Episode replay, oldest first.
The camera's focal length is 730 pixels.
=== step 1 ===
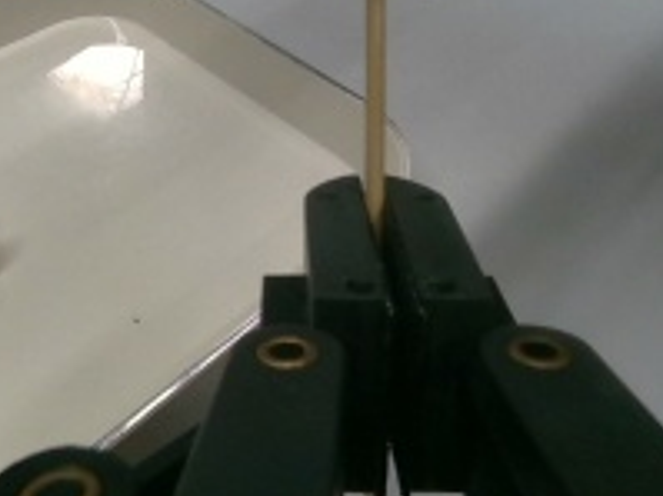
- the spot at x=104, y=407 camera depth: 15.2 centimeters.
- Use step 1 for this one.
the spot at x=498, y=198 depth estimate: 20.3 centimeters.
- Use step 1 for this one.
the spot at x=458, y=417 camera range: 7.1 centimeters.
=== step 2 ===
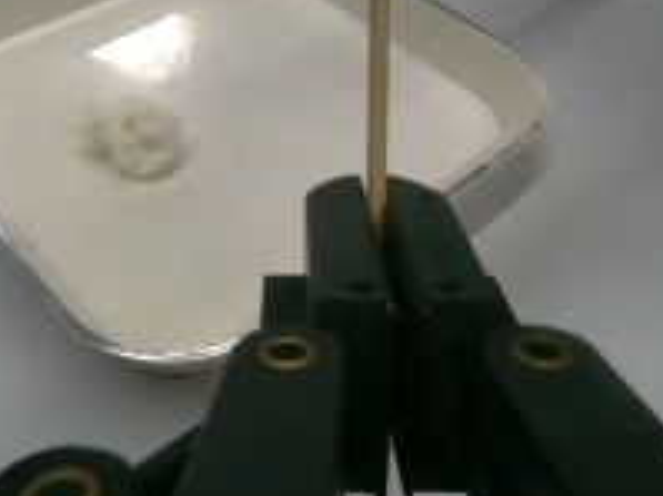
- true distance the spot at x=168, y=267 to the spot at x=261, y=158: 4.4 centimeters.
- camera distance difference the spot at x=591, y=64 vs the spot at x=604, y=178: 3.5 centimeters.
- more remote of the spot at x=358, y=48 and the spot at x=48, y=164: The spot at x=358, y=48.
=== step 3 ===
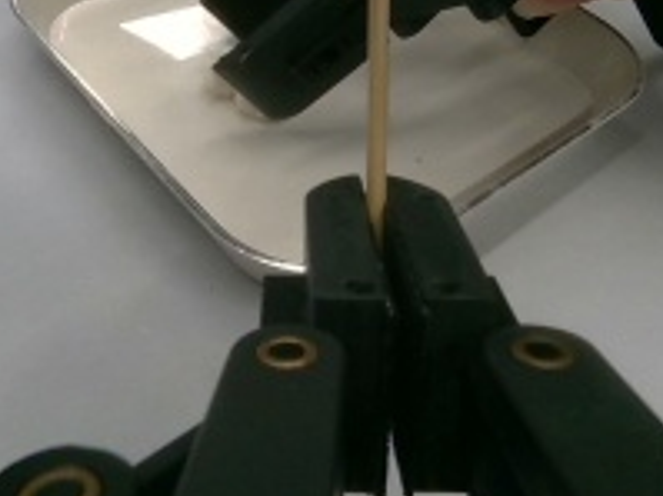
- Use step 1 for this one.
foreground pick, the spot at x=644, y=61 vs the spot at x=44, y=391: The spot at x=44, y=391.
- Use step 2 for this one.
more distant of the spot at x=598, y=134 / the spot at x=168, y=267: The spot at x=598, y=134.
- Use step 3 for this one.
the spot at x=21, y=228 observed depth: 17.4 centimeters.
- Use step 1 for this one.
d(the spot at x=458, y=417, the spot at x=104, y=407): 10.2 centimeters.
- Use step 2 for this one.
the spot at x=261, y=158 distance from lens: 20.0 centimeters.
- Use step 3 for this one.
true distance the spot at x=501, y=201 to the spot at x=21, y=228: 12.7 centimeters.
